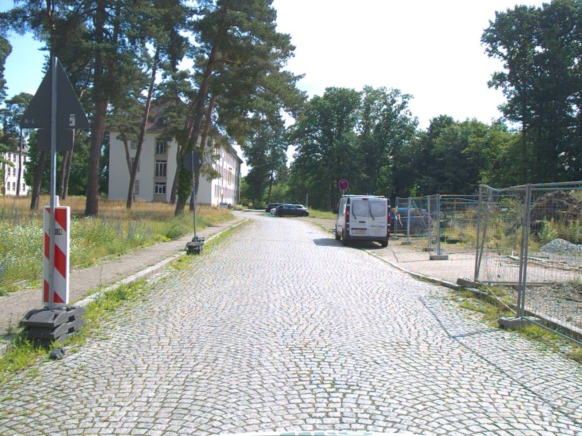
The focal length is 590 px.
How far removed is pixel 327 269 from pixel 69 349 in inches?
341

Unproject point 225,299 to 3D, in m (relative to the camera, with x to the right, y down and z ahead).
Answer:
(-1.04, 1.24, 9.34)

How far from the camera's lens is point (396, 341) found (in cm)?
685

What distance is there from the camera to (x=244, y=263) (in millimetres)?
14784

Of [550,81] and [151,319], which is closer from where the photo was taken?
[151,319]

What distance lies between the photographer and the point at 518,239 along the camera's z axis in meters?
23.5

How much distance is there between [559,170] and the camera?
72478mm

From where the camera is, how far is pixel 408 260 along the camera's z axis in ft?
58.1

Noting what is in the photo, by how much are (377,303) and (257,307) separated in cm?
205

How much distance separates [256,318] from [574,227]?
19636 millimetres

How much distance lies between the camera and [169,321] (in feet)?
25.2

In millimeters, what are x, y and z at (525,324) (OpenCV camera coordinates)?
(3313, 1435, 8271)

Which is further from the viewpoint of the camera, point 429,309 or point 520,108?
point 520,108

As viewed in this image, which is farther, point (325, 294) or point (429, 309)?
point (325, 294)

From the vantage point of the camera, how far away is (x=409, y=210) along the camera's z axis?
2557cm

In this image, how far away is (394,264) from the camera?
1676cm

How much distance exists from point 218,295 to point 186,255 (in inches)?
275

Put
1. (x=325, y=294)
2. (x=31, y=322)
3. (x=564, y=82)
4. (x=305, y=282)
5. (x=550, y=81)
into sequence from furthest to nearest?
(x=550, y=81) → (x=564, y=82) → (x=305, y=282) → (x=325, y=294) → (x=31, y=322)

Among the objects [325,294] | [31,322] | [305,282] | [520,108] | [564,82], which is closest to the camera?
[31,322]

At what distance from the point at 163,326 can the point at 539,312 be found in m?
5.53

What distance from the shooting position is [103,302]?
8.80 metres

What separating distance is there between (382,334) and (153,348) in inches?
108

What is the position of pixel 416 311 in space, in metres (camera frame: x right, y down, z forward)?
(1.92, 1.36, 8.98)
